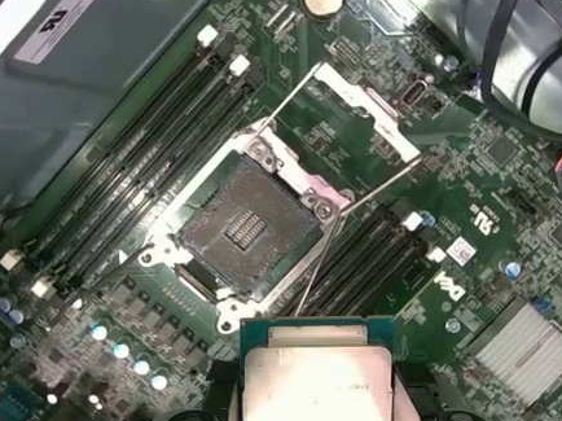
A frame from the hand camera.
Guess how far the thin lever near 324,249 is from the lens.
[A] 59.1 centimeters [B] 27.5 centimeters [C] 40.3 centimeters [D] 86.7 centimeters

B

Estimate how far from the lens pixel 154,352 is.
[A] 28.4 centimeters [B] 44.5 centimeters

A

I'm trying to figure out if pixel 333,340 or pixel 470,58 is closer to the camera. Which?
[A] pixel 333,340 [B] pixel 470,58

A

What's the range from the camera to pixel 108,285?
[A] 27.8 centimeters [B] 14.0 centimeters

A

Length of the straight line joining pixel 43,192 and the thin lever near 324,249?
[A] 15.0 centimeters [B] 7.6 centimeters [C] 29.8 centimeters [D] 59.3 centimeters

A

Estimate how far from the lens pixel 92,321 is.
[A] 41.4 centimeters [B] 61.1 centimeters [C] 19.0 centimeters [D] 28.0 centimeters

D

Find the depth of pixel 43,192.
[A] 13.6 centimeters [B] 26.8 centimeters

B

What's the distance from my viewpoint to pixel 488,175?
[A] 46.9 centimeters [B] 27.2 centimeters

B

